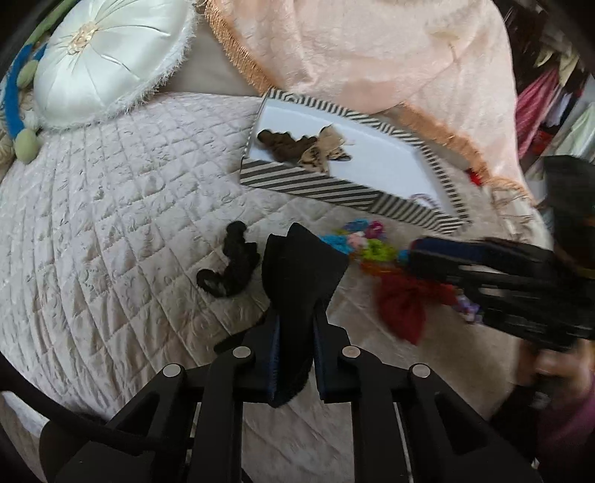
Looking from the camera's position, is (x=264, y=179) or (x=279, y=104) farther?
(x=279, y=104)

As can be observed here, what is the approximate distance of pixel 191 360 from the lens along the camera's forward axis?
0.130 meters

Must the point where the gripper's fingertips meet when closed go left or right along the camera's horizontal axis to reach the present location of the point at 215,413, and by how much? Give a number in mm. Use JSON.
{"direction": "left", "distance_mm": 23}

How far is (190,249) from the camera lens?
175mm

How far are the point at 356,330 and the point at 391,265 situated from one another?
8.0 centimetres

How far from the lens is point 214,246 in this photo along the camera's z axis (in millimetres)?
183

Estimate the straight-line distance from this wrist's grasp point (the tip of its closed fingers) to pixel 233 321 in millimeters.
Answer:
54

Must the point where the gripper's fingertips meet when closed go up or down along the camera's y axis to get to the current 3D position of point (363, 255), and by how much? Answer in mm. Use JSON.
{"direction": "up", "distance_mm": 29}

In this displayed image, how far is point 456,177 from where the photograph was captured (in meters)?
0.448

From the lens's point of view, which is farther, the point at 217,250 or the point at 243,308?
the point at 217,250

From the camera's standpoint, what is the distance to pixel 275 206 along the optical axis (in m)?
0.226

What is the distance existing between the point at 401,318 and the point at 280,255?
119 millimetres

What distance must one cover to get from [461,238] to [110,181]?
502 millimetres

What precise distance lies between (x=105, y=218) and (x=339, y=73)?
1.486ft

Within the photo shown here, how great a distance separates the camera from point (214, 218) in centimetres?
19.9

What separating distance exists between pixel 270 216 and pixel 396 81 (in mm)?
398

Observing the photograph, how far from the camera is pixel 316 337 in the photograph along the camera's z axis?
0.092 metres

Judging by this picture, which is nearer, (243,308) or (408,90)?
(243,308)

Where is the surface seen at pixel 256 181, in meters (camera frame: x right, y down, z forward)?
(-0.042, -0.070, 0.225)

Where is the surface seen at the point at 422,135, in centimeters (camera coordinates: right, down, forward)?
(29.9, -27.4, 43.9)

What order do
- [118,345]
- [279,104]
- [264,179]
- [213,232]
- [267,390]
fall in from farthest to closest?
[279,104] → [264,179] → [213,232] → [118,345] → [267,390]

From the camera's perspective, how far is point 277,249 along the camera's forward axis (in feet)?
0.474

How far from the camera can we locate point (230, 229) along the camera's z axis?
18.7 cm

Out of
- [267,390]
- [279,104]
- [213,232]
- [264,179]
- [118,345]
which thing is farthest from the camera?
[279,104]

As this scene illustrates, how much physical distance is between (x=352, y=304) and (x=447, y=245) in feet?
0.314

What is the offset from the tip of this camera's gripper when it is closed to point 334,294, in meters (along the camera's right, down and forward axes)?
(0.031, 0.003, 0.058)

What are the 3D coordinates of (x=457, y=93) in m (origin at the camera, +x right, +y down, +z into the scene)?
(0.374, -0.365, 0.340)
